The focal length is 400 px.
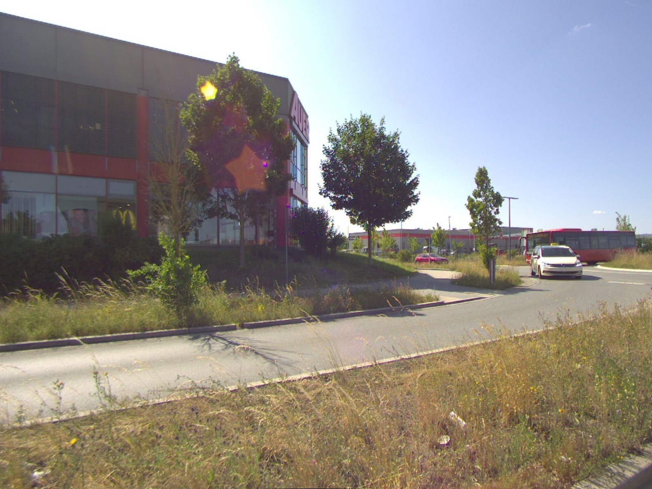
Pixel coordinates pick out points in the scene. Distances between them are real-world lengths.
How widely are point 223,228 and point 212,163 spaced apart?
6768 millimetres

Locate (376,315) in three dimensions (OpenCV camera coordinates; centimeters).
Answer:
(123, 167, 984)

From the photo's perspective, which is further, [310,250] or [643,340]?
[310,250]

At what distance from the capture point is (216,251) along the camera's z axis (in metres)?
21.0

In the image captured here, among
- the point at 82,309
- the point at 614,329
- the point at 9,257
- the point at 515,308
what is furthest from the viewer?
the point at 9,257

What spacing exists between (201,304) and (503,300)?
8.58 meters

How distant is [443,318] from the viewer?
9074 mm

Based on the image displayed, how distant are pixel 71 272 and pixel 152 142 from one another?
693 cm

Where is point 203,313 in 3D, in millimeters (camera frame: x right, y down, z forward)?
(-2775, 1495, 9020)

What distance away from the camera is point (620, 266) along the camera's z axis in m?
24.8

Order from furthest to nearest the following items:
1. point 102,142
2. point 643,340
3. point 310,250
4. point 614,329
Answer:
point 310,250, point 102,142, point 614,329, point 643,340

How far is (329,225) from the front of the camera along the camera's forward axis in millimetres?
24560

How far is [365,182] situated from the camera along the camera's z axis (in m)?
20.6

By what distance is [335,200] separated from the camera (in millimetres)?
22227

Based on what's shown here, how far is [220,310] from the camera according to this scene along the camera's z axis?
8847 mm

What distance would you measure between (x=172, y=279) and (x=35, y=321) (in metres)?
2.68

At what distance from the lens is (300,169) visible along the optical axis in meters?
31.1

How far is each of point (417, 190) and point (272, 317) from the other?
47.5 feet

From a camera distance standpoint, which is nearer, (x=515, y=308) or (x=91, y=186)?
(x=515, y=308)

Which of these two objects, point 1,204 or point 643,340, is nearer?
point 643,340

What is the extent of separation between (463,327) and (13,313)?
896 centimetres

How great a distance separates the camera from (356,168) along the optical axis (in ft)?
67.1

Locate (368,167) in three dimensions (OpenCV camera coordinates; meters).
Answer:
(2.09, -3.67, 19.94)
